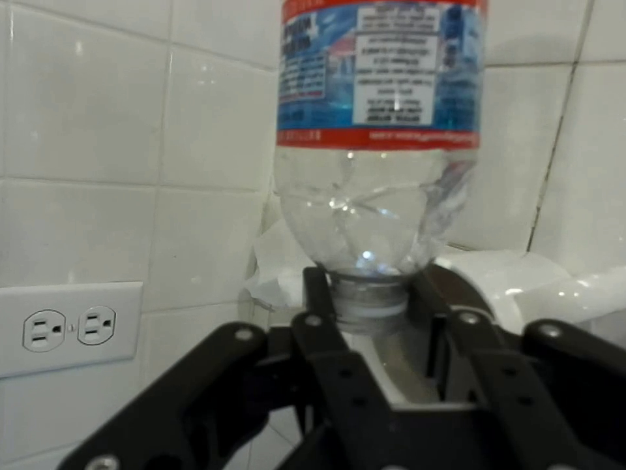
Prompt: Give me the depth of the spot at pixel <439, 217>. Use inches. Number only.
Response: 6

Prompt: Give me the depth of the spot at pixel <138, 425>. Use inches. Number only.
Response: 3

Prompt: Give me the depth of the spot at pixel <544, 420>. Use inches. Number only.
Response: 3

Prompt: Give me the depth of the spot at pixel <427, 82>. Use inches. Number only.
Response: 5

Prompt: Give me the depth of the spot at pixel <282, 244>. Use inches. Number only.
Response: 16

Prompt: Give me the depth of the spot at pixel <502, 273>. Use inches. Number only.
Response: 8

